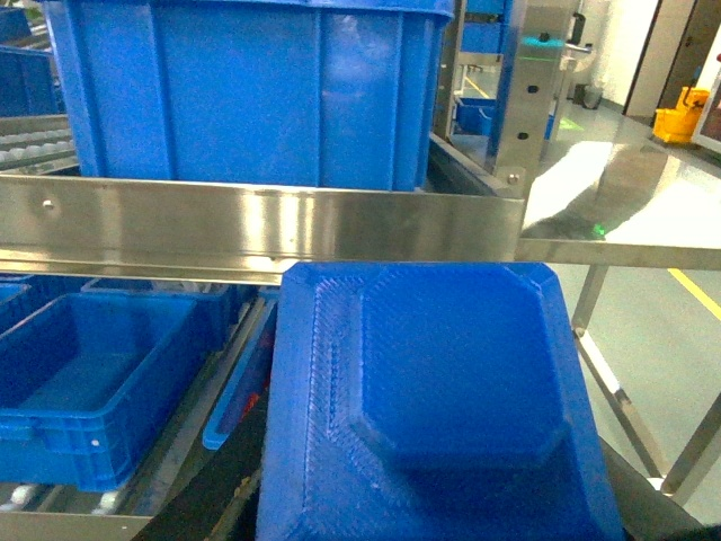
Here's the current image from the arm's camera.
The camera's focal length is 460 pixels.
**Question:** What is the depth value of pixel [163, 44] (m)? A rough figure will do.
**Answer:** 0.37 m

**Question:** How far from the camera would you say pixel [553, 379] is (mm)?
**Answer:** 62 mm

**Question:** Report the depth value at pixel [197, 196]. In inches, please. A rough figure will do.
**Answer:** 16 in

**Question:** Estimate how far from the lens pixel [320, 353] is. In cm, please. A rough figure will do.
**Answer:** 6 cm

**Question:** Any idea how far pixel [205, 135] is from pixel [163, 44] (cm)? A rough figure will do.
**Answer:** 8 cm

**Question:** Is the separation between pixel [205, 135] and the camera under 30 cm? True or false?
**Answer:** False

